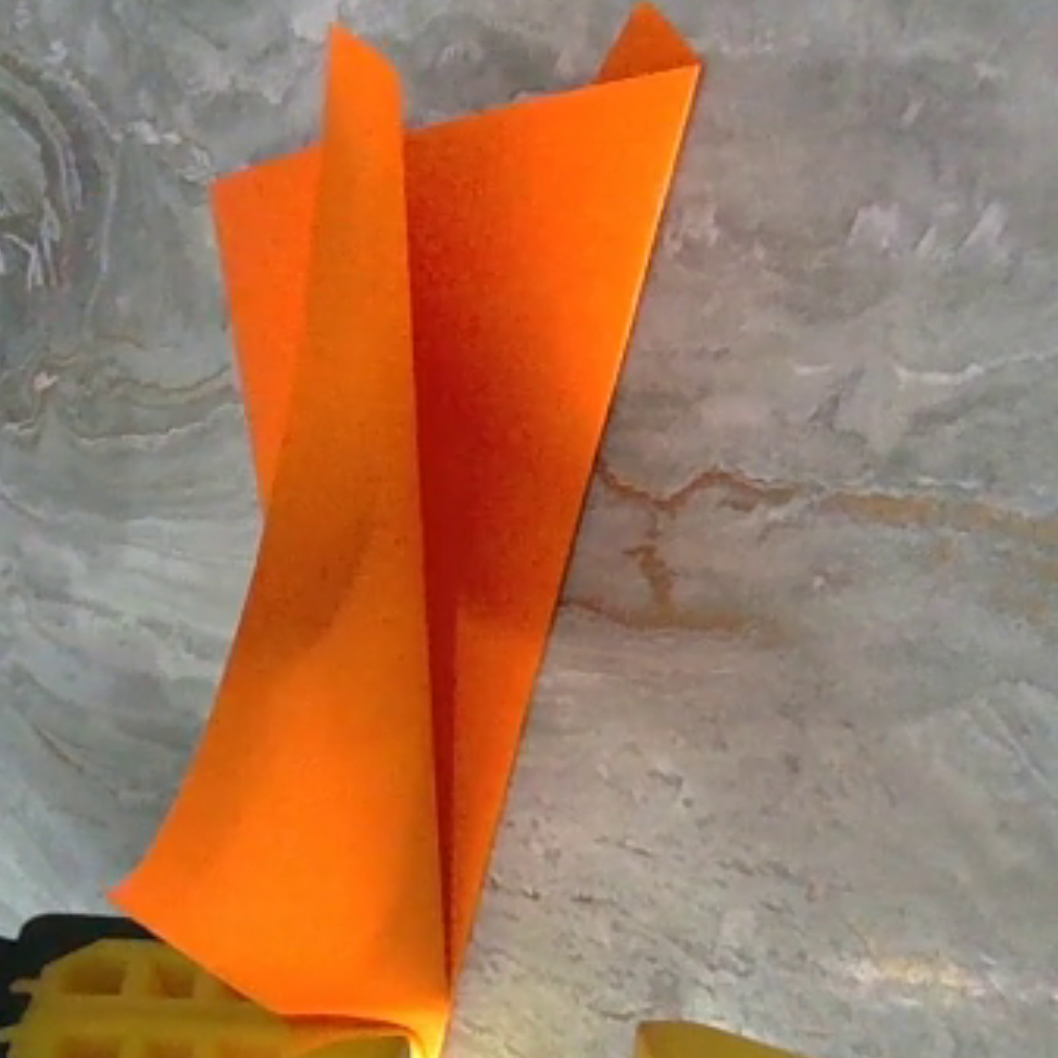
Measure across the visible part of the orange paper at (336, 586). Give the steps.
Physical size ≈ 12.5 cm
Edges: (232, 983), (460, 120)
Size in the image = √((460 - 232)² + (983 - 120)²) = 893 px
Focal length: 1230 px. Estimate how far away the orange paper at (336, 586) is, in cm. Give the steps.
Depth = focal length · physical size / size in the image = 1230 · 12.5 / 893 = 17.2 cm
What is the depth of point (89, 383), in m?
0.242
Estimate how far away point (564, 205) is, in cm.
14.5
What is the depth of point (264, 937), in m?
0.178
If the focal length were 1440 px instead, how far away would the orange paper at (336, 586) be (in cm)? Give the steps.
Depth = focal length · physical size / size in the image = 1440 · 12.5 / 893 = 20.2 cm
